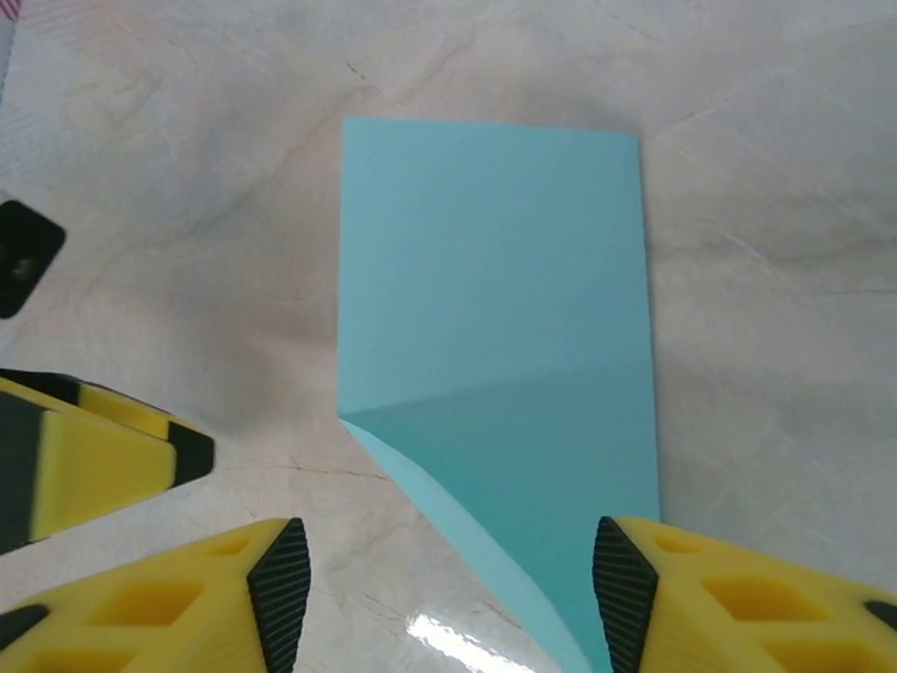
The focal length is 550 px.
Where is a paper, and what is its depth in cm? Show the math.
Pixel: (505, 323)
Edges: (338, 395), (653, 395)
Size in the image = 653 - 338 = 315 px
Physical size ~ 9.3 cm
Distance = focal length * physical size / size in the image = 550 * 9.3 / 315 = 16.2 cm
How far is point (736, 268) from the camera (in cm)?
16.2
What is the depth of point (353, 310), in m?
0.153
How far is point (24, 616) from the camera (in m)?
0.061
